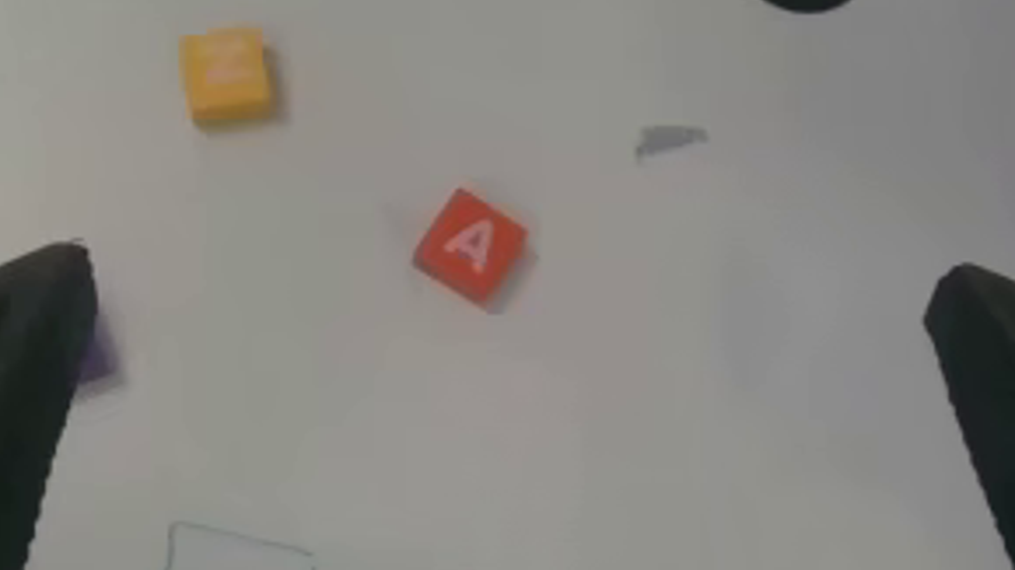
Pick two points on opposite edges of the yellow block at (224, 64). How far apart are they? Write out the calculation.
Actual size: about 3.2 cm
Opposite edges: (219, 34), (234, 120)
Size in the image = sqrt((234 - 219)^2 + (120 - 34)^2) = 87 px
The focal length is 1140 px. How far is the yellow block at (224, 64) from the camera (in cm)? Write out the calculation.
Depth = focal length * actual size / size in the image = 1140 * 3.2 / 87 = 41.9 cm
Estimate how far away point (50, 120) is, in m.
0.417
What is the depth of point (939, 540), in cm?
40.6
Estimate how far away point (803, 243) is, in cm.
42.9
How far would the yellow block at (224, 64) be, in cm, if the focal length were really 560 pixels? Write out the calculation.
Depth = focal length * actual size / size in the image = 560 * 3.2 / 87 = 20.6 cm
